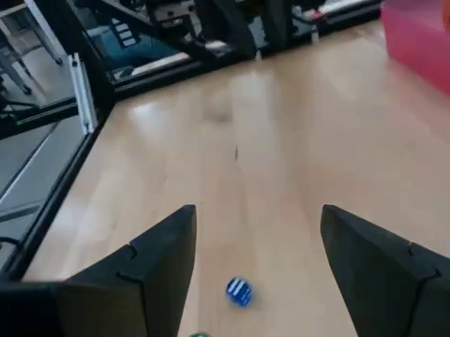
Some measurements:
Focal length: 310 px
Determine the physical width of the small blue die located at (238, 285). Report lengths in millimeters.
17 millimeters
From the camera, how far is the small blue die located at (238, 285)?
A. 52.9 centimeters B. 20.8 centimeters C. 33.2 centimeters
B. 20.8 centimeters
